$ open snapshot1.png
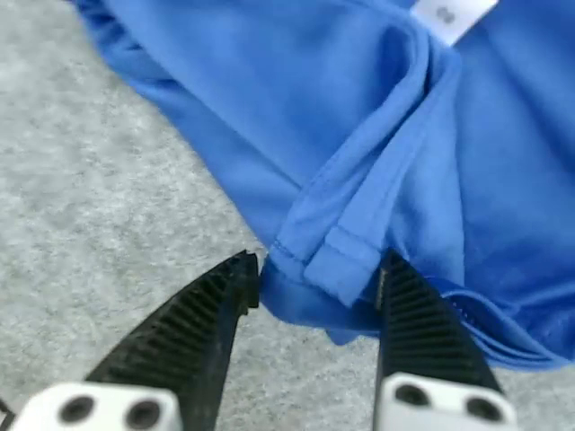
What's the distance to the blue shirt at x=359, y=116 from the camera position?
~132 mm
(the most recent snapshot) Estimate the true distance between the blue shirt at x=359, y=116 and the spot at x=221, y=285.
~69 mm
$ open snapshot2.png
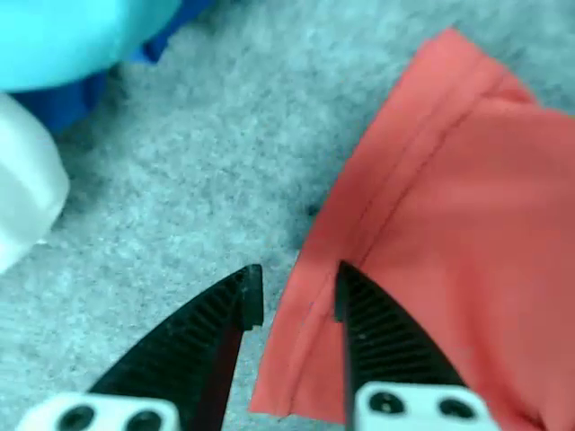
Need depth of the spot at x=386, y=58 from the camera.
~111 mm
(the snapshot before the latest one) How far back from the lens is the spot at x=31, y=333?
~185 mm
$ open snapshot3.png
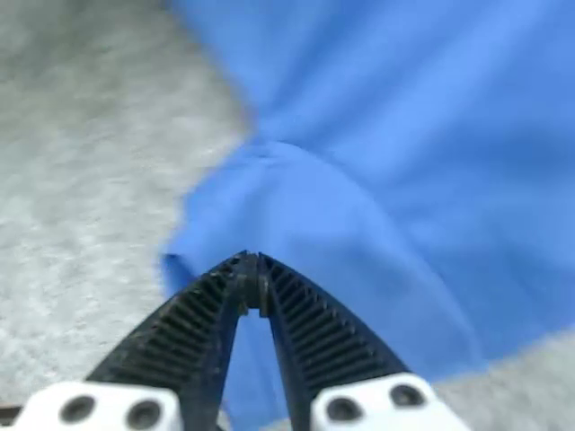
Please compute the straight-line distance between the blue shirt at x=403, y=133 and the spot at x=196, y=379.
~104 mm
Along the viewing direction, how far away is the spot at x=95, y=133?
~137 mm
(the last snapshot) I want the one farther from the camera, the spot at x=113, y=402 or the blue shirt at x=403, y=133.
The blue shirt at x=403, y=133
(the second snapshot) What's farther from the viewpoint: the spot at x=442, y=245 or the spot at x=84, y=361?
The spot at x=84, y=361
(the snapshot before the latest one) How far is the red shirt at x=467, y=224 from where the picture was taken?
~129 mm
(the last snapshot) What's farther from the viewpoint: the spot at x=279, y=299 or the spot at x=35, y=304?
The spot at x=35, y=304
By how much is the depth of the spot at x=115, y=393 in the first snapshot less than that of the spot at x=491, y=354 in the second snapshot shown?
72 mm
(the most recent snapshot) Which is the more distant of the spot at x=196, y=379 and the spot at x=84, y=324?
The spot at x=84, y=324
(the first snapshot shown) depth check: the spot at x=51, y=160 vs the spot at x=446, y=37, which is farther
The spot at x=51, y=160
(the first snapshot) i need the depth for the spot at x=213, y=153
~141 mm
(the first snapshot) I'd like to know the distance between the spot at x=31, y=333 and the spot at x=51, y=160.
~87 mm
